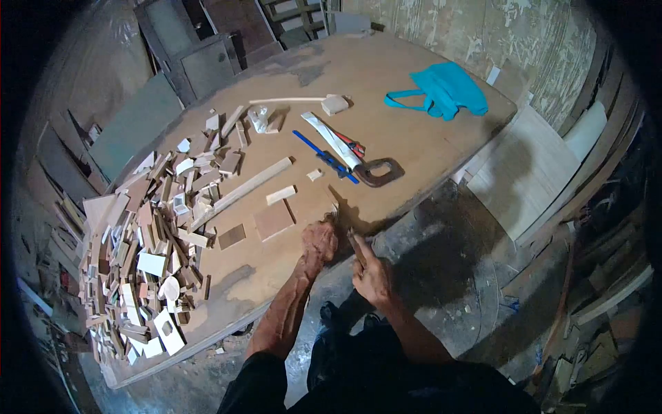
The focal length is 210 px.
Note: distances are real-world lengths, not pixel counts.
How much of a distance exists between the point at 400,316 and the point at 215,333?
0.485 meters

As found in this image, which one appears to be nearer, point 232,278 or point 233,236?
point 232,278

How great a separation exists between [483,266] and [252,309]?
4.798 ft

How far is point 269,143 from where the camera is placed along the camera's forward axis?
665mm

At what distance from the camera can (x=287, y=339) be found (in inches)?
12.24

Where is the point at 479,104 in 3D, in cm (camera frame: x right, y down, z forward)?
(56.5, -43.1, 61.0)

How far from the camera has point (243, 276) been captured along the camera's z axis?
50.0cm

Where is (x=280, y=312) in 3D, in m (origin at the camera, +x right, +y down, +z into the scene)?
(-0.096, 0.170, 0.329)

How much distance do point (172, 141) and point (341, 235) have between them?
1.008m

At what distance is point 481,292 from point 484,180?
0.825m

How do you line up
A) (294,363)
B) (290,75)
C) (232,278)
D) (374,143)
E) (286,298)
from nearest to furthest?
(286,298)
(232,278)
(374,143)
(290,75)
(294,363)

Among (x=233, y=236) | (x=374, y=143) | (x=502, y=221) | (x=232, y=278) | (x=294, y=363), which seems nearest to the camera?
(x=232, y=278)

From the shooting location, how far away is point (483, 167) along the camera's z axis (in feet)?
4.269

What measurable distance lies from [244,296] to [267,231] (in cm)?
18.3

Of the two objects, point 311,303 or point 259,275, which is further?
point 311,303

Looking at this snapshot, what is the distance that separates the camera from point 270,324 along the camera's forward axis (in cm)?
30.7

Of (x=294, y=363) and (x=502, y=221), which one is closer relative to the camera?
(x=294, y=363)

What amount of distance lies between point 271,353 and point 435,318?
1206 millimetres

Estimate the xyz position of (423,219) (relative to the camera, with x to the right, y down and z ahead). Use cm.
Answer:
(60.8, 3.7, 139.4)

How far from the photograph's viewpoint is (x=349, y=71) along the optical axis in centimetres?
80.1

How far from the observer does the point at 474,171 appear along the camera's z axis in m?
1.377

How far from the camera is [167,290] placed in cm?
46.4

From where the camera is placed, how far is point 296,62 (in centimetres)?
92.1
